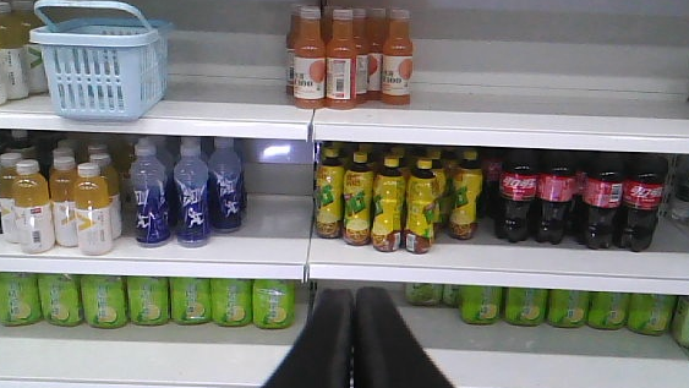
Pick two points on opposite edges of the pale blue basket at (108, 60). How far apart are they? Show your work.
True size ≈ 23.9 cm
Edges: (43, 57), (167, 64)
Size in pixels = √((167 - 43)² + (64 - 57)²) = 124 px
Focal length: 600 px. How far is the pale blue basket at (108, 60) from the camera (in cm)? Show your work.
Distance from the camera = focal length · true size / size in pixels = 600 · 23.9 / 124 = 115.6 cm
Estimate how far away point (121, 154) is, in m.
1.334
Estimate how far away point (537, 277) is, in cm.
123.8
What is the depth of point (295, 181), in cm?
155.9
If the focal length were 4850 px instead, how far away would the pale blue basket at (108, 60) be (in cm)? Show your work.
Distance from the camera = focal length · true size / size in pixels = 4850 · 23.9 / 124 = 934.8 cm
